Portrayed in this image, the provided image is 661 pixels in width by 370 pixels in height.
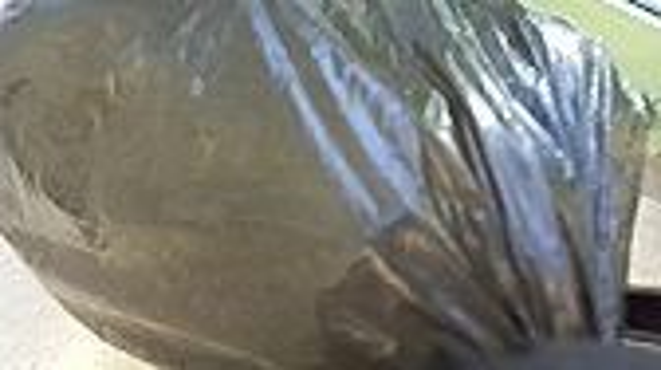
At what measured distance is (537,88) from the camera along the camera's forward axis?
0.120m

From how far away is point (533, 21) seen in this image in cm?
13.1

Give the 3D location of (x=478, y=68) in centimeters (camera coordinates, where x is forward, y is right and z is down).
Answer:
(11.8, 4.9, -3.9)

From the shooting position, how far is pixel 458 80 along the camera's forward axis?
0.380 feet

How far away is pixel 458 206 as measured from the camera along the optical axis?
111mm

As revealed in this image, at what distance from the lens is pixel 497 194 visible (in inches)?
4.29

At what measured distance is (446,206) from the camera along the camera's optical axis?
11.1 centimetres

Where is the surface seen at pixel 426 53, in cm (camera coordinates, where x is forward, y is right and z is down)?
(12.1, 3.3, -4.5)

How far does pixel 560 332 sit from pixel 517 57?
91 mm

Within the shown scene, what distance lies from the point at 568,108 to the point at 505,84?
25 millimetres

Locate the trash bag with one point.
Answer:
(198, 186)

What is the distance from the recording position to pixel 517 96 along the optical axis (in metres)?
0.117

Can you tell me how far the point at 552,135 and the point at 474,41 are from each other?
41 mm

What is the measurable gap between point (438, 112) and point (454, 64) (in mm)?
18

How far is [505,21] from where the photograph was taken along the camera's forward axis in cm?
13.0
